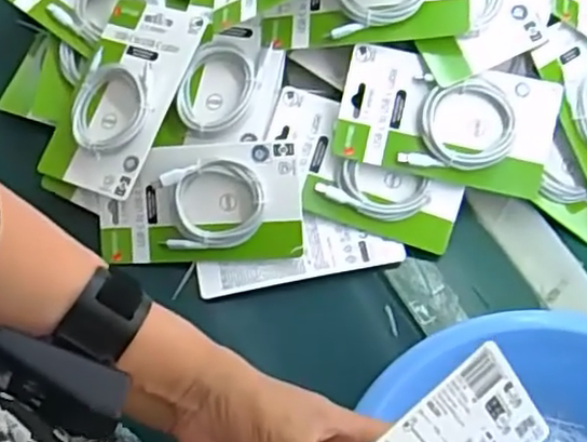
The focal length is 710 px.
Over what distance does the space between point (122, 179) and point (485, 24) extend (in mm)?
339

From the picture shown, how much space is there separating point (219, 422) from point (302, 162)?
311 millimetres

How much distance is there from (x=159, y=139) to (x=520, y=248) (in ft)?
1.11

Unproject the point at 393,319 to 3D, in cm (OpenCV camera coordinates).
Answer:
(8.7, 8.6, 61.9)

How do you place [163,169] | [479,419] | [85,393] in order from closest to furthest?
1. [85,393]
2. [479,419]
3. [163,169]

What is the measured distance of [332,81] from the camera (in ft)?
2.14

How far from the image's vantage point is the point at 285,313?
0.63m

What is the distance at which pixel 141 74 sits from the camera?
2.071 ft

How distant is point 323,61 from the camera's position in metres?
0.65

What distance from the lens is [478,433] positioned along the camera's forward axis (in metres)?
0.37

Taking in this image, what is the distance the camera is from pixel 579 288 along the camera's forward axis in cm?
63.4

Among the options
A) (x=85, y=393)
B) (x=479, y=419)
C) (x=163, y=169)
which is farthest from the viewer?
(x=163, y=169)

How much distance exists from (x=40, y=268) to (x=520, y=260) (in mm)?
439

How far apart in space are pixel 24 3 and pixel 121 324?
0.44m

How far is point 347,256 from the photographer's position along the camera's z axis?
629mm

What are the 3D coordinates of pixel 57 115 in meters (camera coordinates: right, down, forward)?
(-0.222, -0.100, 0.668)

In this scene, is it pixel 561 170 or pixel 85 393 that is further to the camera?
pixel 561 170

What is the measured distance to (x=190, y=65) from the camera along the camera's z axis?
63.7 centimetres

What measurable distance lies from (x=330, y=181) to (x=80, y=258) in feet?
0.99

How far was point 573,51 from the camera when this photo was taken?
65.2cm

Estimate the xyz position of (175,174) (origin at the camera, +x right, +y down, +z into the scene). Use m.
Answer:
(-0.100, -0.039, 0.601)

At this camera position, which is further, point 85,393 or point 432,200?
point 432,200
